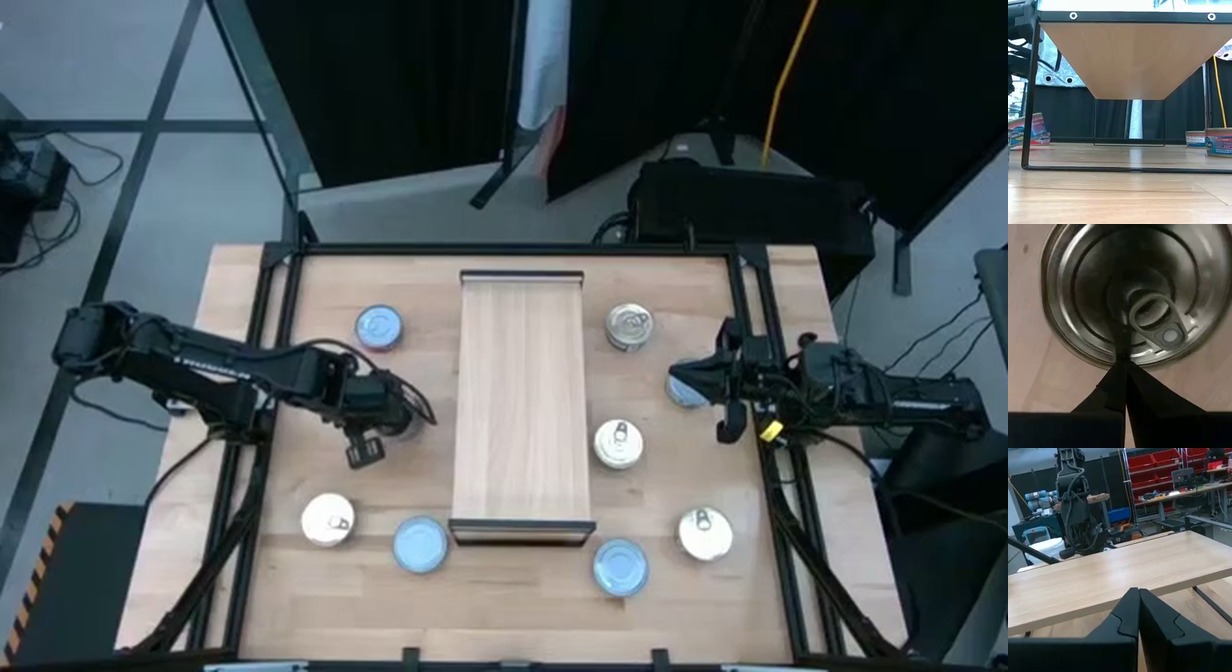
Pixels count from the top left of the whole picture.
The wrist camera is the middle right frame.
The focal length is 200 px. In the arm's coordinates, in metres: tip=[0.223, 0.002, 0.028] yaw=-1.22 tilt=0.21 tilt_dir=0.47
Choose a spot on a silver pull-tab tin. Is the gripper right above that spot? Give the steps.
Silver pull-tab tin: at (1140, 286)
Spot straight below the gripper: (1119, 357)
Offset right in the image ≈ 0.012 m
Offset up in the image ≈ 0.049 m
Image right, in the arm's axes = (cos(yaw), sin(yaw)) = (cos(-1.22), sin(-1.22)) = (0.344, -0.939)
Image up, in the arm's axes = (-sin(yaw), cos(yaw)) = (0.939, 0.344)
Move = offset right × image right + offset up × image up = 0.012 × (0.344, -0.939) + 0.049 × (0.939, 0.344) = (0.050, 0.006) m
Target = tip + move = (0.223, 0.002) + (0.050, 0.006) = (0.273, 0.008) m
Distance to move = √(0.050² + 0.006²) = 0.050 m
Lined up (within 0.02 m)? 0.050 ≥ 0.02, so no
